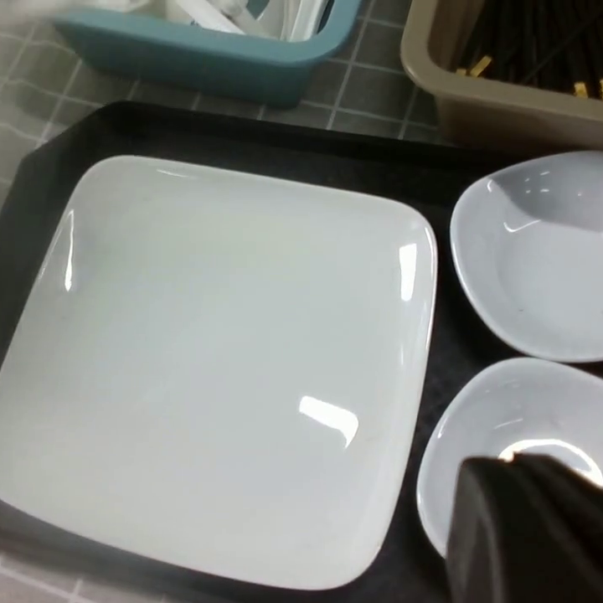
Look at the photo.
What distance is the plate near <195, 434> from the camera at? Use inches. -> About 17.3 in.
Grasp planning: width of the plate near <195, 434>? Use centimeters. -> About 24.2 cm across.
